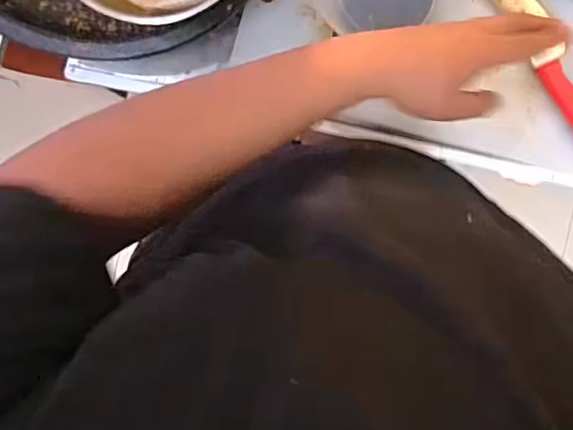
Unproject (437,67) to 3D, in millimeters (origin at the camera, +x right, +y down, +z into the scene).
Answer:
(115, -112, 390)

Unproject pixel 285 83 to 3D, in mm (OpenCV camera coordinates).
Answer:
(1, -94, 383)

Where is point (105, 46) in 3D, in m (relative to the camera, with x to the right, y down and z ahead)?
(-0.183, -0.178, 0.590)

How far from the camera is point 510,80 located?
1.961 ft

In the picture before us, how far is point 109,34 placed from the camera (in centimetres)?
58.4

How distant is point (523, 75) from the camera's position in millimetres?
592

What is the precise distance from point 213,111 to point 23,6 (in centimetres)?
33.2

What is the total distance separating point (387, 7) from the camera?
58.4 centimetres

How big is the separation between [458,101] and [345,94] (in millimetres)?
92

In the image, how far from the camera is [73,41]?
0.586 metres

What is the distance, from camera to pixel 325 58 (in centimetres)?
38.2

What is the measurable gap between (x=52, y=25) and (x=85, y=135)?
12.06 inches

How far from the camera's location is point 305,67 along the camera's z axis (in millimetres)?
383

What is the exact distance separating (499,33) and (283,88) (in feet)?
0.562

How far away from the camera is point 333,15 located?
23.05 inches

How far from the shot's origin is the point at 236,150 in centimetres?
38.7
